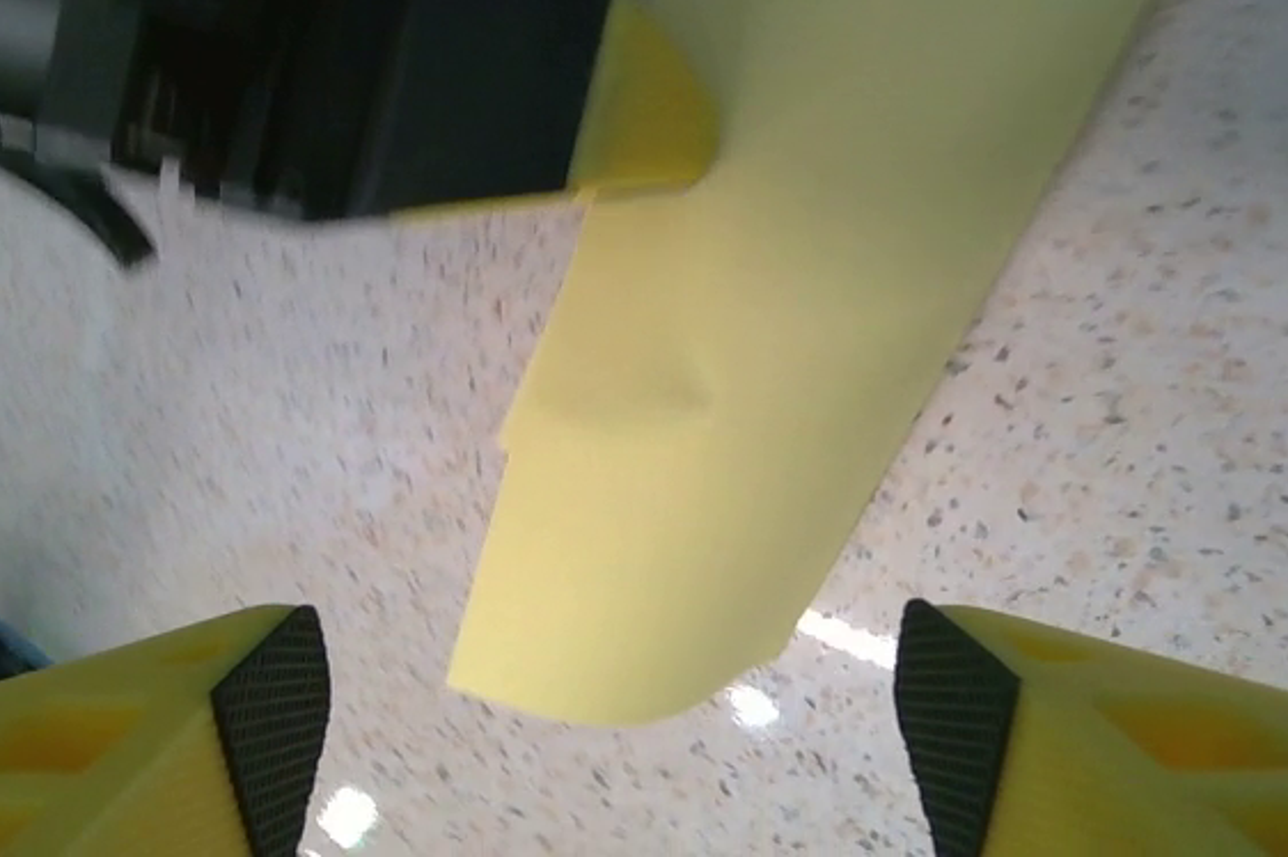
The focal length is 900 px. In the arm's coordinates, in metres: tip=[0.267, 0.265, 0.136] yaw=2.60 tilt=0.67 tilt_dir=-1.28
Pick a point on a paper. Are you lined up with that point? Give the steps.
Paper: pixel (904, 10)
Spot straight below the gripper: (896, 454)
Offset right in the image: about 0.005 m
Offset up in the image: about 0.097 m
Image right, in the arm's axes = (cos(yaw), sin(yaw)) = (cos(2.60), sin(2.60)) = (-0.857, 0.516)
Image up, in the arm's axes = (-sin(yaw), cos(yaw)) = (-0.516, -0.857)
Move = offset right * image right + offset up * image up = 0.005 * (-0.857, 0.516) + 0.097 * (-0.516, -0.857) = (-0.054, -0.081) m
Goal = tip + move = (0.267, 0.265) + (-0.054, -0.081) = (0.213, 0.184) m
Length of the move = sqrt((-0.054)^2 + (-0.081)^2) = 0.097 m
Lined up (within 0.02 m)? 0.097 >= 0.02, so no
